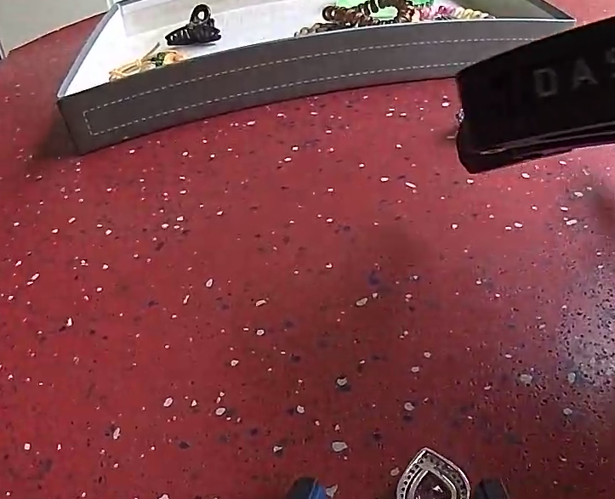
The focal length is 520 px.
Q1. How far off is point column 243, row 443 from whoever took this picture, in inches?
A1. It's roughly 5.4 in from the lens.

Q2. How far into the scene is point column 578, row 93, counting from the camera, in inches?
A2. Maybe 3.5 in.

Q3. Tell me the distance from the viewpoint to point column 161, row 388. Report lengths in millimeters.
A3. I'd estimate 156 mm.

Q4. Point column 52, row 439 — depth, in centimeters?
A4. Estimated at 14.7 cm.

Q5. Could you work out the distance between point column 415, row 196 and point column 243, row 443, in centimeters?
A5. ~11.8 cm

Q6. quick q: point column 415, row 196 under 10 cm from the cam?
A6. No.

